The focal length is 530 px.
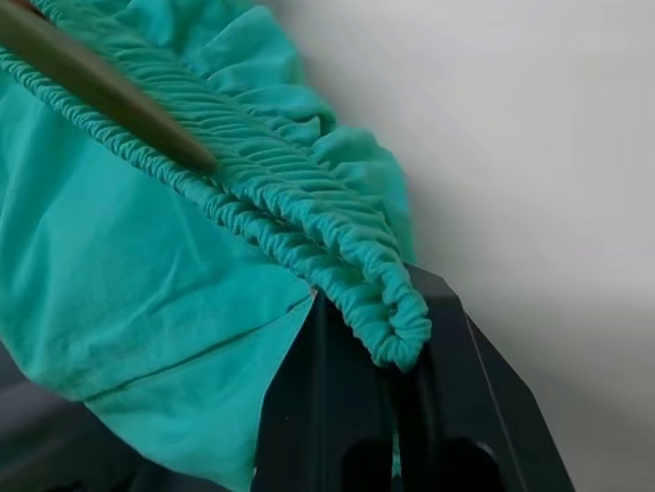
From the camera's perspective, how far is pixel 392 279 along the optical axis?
0.228 ft

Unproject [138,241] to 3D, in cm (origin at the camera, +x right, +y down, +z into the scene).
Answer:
(-4.8, -0.1, 13.4)

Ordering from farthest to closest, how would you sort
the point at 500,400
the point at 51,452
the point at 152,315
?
the point at 51,452 > the point at 152,315 > the point at 500,400

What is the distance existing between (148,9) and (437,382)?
119mm

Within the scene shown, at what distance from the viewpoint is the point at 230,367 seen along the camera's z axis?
122 millimetres

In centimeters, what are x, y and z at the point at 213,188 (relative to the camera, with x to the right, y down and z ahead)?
(-1.8, -0.9, 8.4)

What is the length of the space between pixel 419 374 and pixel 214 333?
0.07 m

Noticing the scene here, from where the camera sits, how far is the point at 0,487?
345 millimetres

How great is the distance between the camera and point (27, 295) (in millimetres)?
154

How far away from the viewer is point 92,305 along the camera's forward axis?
13.9 cm

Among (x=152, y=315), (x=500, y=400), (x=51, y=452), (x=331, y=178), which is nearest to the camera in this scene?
(x=500, y=400)

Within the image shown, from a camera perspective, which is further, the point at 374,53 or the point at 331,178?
the point at 374,53

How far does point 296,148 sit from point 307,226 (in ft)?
0.12

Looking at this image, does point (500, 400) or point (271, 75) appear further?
point (271, 75)

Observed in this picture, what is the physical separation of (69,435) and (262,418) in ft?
1.32

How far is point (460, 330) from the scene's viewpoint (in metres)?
0.07

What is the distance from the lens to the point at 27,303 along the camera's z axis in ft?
0.51

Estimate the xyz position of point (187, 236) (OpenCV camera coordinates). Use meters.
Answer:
(-0.034, -0.002, 0.128)

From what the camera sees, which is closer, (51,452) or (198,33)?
(198,33)

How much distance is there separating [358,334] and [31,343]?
0.13 m

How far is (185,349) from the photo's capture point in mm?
126

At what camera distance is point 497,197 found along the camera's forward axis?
0.472 ft

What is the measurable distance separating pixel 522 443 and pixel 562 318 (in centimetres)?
7.9
